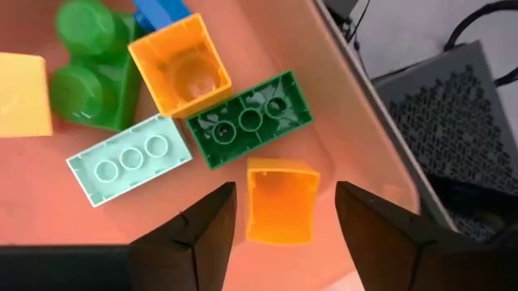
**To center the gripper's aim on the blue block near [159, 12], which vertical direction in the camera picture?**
up

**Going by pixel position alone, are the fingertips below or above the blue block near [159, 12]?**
below

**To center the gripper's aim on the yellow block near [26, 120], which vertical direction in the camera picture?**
up

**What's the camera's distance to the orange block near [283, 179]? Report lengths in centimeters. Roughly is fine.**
12 cm

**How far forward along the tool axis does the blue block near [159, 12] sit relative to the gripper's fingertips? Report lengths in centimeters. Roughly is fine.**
4 cm

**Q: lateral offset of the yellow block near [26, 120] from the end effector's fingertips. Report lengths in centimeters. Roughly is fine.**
left 10 cm

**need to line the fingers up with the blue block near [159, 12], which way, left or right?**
left

